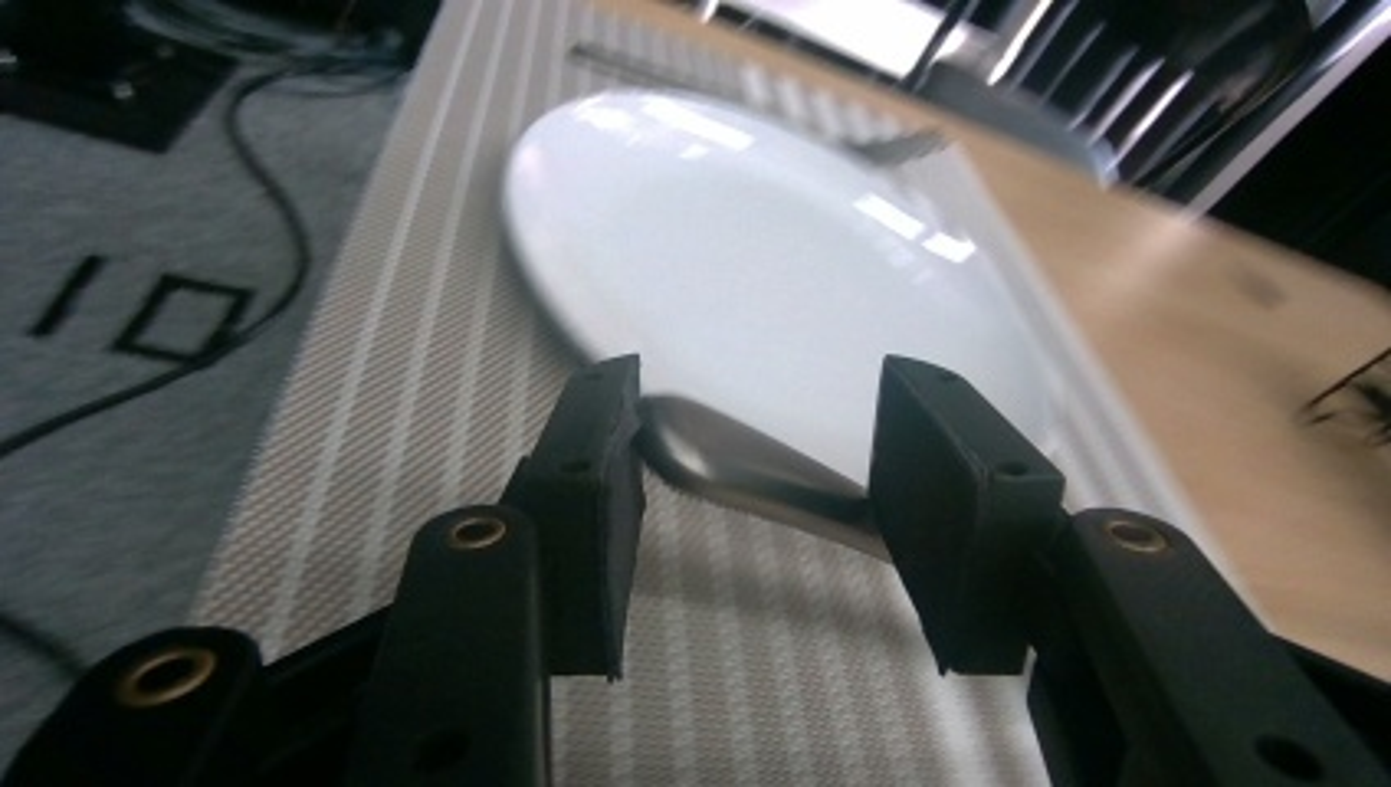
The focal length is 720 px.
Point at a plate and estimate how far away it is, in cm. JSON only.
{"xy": [733, 254], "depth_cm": 26.3}
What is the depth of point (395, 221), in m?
0.208
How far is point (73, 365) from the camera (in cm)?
75.9
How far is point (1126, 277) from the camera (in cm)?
41.4
